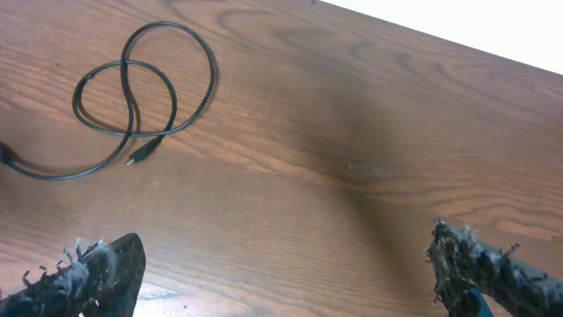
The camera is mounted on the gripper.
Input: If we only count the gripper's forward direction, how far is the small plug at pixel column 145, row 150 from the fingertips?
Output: about 297mm
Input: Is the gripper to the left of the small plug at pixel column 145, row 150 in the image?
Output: no
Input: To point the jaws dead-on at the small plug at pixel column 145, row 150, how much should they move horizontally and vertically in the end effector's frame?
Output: left by 190mm / down by 87mm
